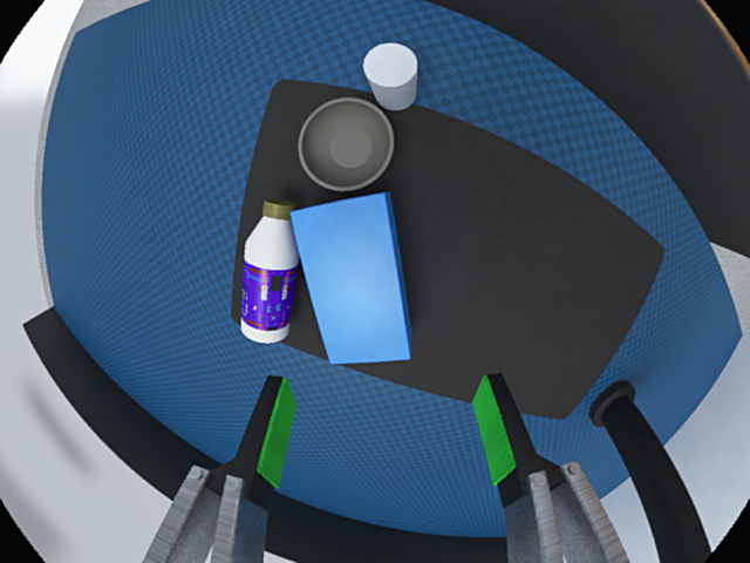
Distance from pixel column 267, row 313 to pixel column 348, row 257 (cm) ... 10.1
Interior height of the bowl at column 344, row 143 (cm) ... 2.6
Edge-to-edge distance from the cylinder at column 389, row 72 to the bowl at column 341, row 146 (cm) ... 0.8
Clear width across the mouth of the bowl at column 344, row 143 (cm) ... 7.6
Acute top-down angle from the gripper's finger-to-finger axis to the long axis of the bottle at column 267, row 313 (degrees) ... 74
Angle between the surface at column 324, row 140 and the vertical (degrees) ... 56
